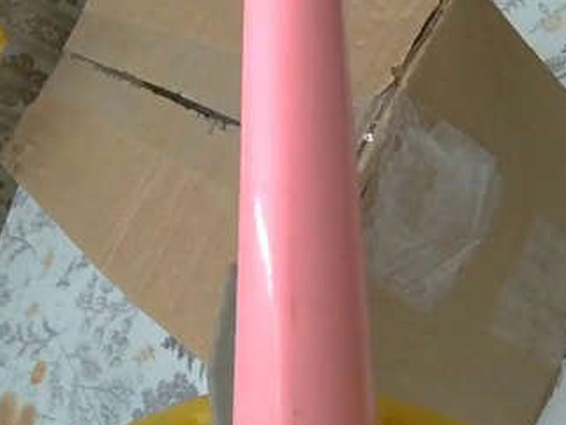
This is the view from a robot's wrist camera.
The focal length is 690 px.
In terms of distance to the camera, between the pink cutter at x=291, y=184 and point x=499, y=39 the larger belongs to point x=499, y=39.
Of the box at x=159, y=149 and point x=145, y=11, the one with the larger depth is point x=145, y=11.
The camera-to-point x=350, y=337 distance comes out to 6.4 cm.
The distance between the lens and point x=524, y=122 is 22.5 cm.
